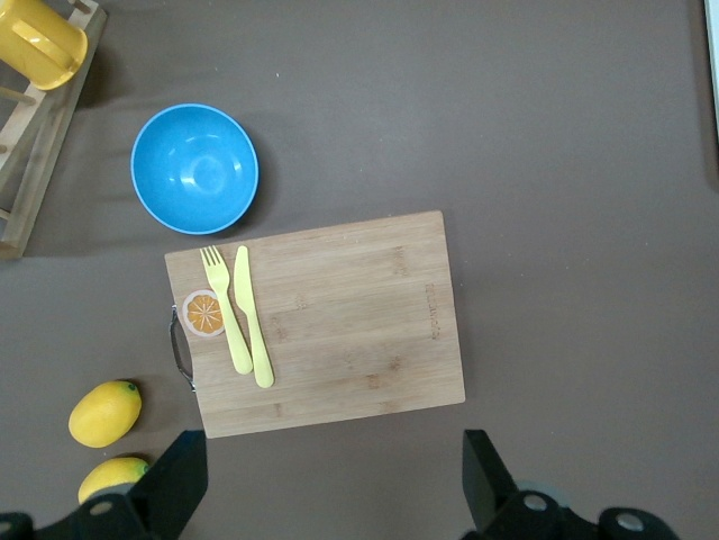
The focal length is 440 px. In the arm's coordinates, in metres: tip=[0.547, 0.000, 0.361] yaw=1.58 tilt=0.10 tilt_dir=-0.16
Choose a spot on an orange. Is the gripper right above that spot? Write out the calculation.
Orange: at (200, 308)
Going straight down, the gripper lands at: (359, 272)
Error right in the image ~ -0.188 m
Error up in the image ~ -0.039 m
Image right, in the arm's axes = (cos(yaw), sin(yaw)) = (cos(1.58), sin(1.58)) = (-0.009, 1.000)
Image up, in the arm's axes = (-sin(yaw), cos(yaw)) = (-1.000, -0.009)
Move = error right * image right + error up * image up = -0.188 * (-0.009, 1.000) + (-0.039) * (-1.000, -0.009) = (0.041, -0.188) m
New position = tip + move = (0.547, 0.000) + (0.041, -0.188) = (0.588, -0.188) m
Length of the move = sqrt(0.041**2 + (-0.188)**2) = 0.192 m
Lined up (within 0.02 m)? 0.192 >= 0.02, so no
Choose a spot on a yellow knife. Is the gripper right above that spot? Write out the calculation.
Yellow knife: at (243, 280)
Going straight down, the gripper lands at: (359, 272)
Error right in the image ~ -0.136 m
Error up in the image ~ -0.007 m
Image right, in the arm's axes = (cos(yaw), sin(yaw)) = (cos(1.58), sin(1.58)) = (-0.009, 1.000)
Image up, in the arm's axes = (-sin(yaw), cos(yaw)) = (-1.000, -0.009)
Move = error right * image right + error up * image up = -0.136 * (-0.009, 1.000) + (-0.007) * (-1.000, -0.009) = (0.008, -0.136) m
New position = tip + move = (0.547, 0.000) + (0.008, -0.136) = (0.555, -0.136) m
Length of the move = sqrt(0.008**2 + (-0.136)**2) = 0.136 m
Lined up (within 0.02 m)? 0.136 >= 0.02, so no
